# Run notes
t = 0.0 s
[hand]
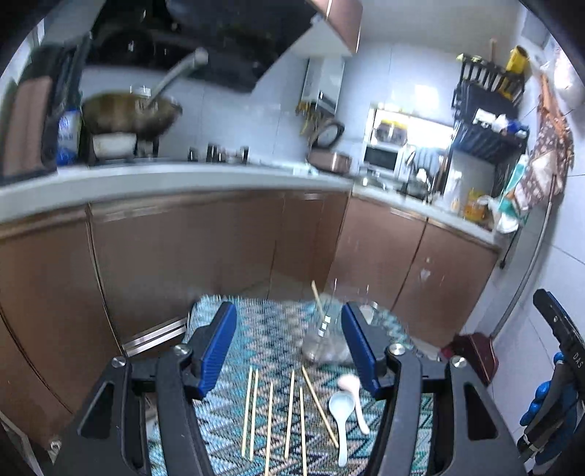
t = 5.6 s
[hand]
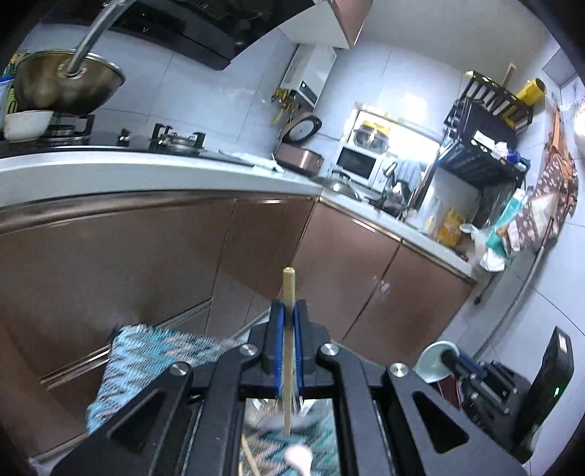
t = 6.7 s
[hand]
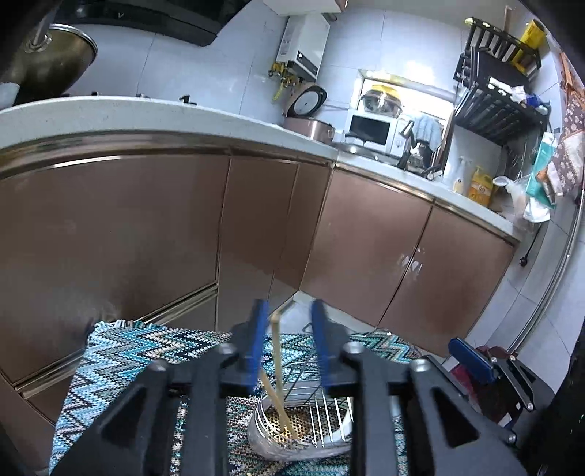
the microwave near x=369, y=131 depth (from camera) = 1232 mm
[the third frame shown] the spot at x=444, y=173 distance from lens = 1097 mm
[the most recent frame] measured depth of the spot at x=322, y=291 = 1104 mm
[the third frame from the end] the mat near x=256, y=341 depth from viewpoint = 480 mm
